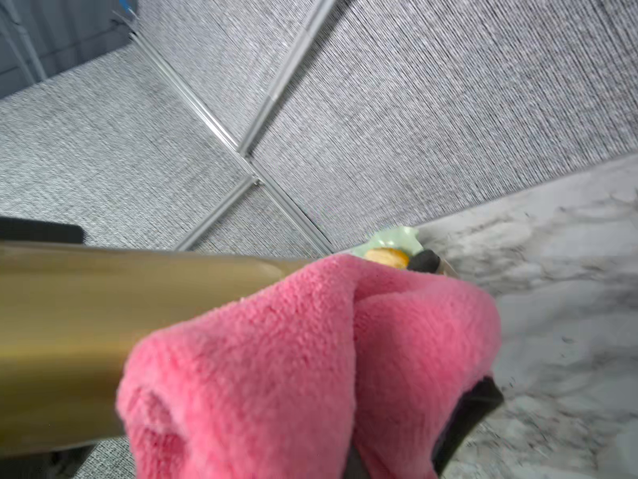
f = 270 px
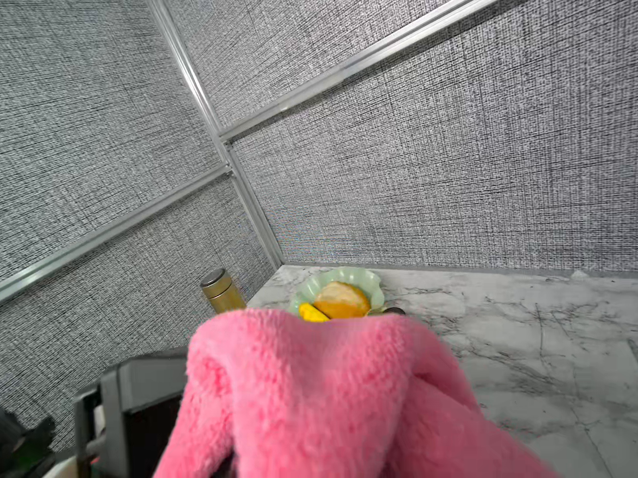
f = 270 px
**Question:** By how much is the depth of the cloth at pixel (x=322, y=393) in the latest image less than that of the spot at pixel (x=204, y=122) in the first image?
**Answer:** 78.9 cm

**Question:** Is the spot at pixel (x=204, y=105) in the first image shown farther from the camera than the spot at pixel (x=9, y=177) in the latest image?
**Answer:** Yes

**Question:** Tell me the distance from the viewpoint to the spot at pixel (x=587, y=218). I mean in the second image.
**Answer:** 48.0 cm

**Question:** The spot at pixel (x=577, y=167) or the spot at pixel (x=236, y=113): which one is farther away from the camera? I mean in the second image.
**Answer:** The spot at pixel (x=236, y=113)

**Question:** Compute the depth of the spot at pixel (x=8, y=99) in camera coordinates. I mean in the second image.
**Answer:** 48.0 cm

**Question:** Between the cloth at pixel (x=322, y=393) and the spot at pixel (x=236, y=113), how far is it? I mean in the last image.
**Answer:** 83.8 cm

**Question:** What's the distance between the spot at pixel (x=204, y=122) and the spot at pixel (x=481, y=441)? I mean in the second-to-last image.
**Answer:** 95.4 cm

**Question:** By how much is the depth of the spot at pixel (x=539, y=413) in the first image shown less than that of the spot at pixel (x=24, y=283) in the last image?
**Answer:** 21.3 cm

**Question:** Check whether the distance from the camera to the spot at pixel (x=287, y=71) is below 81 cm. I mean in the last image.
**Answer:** Yes

